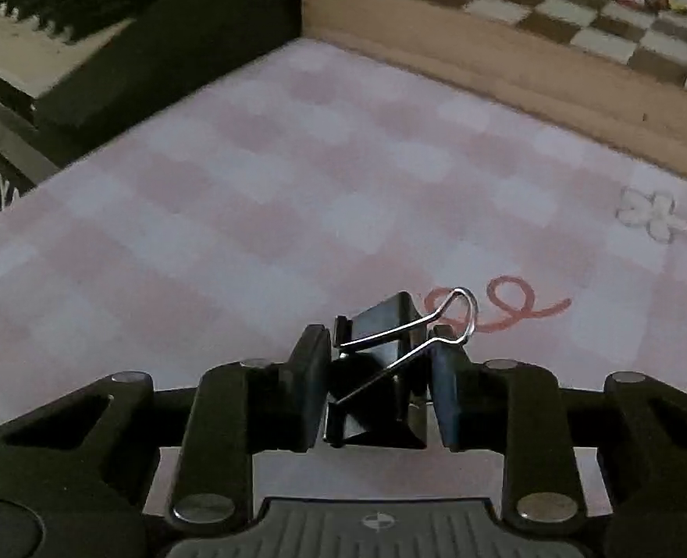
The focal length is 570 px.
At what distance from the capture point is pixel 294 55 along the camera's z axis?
34.2 centimetres

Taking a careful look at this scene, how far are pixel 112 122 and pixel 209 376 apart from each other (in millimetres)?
245

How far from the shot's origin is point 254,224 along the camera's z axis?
238 mm

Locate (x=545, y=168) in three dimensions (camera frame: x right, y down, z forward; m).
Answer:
(0.096, -0.052, 0.264)

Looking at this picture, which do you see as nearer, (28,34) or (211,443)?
(211,443)

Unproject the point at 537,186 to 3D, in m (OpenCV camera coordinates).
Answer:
(0.089, -0.041, 0.254)

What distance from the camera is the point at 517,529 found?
5.6 centimetres

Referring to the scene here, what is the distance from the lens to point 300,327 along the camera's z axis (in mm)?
203

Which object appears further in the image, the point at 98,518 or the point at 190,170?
the point at 190,170

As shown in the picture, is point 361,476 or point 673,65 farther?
point 673,65

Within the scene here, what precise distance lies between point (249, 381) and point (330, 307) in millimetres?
114

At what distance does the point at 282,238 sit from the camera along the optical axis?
0.766 ft

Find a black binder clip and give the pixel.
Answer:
(385, 326)

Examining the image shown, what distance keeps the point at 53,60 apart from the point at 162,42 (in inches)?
3.23

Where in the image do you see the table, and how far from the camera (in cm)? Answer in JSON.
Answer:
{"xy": [318, 182], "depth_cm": 25.8}

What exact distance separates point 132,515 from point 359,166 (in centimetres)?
22.5

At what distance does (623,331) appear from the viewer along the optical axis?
0.649 feet

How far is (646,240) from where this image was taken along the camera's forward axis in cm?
22.9

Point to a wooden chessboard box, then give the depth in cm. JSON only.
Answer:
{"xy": [553, 33], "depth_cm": 26.6}

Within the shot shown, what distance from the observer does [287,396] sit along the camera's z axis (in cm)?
9.8
